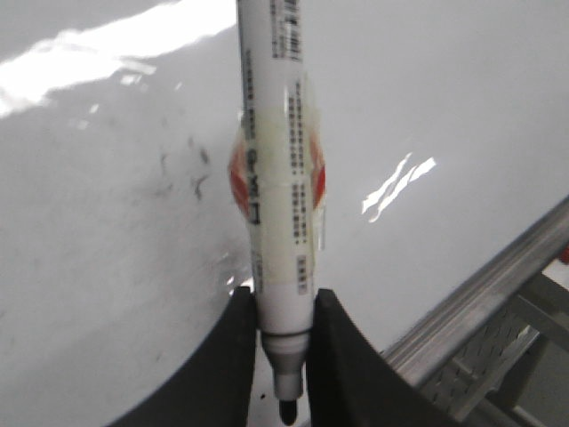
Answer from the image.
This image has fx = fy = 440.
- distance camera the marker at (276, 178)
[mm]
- 104 mm
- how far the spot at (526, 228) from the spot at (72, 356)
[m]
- 0.216 m
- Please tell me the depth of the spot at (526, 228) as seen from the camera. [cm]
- 23.1 cm
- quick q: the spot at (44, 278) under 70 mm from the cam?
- Nope
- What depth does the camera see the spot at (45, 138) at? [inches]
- 6.0 in
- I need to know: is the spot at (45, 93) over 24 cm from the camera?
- Nope
